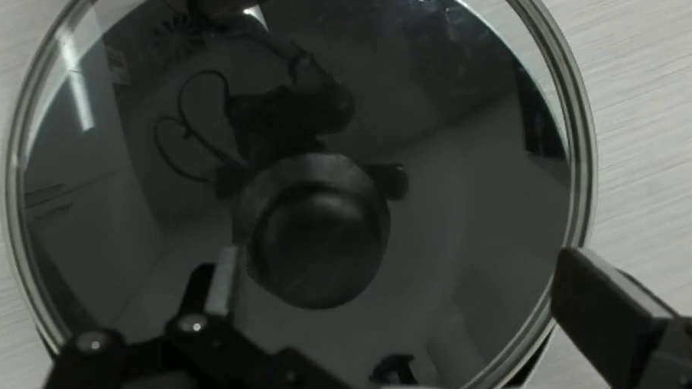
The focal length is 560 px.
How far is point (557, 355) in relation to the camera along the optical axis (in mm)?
393

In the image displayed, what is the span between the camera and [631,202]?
15.41 inches

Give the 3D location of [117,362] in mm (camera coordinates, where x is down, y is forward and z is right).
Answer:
(31, 98, -41)

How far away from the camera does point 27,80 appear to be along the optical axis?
0.721 feet

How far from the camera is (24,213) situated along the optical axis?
23.3 cm

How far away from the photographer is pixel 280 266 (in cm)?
20.0

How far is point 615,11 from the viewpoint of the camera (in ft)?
1.239

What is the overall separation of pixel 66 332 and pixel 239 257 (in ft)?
0.469

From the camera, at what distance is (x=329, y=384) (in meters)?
0.091

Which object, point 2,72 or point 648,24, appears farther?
point 648,24

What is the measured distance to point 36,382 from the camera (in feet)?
1.131

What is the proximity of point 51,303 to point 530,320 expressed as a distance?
213mm

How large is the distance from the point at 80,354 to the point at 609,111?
0.369 metres

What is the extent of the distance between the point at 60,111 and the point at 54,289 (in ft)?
0.265

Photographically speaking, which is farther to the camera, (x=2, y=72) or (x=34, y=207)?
(x=2, y=72)

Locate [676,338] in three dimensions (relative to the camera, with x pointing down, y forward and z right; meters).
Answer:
(0.029, 0.118, 0.066)

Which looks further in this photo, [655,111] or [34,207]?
[655,111]

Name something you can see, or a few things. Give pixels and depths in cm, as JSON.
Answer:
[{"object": "small round black knob", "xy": [321, 245], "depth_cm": 19.7}]
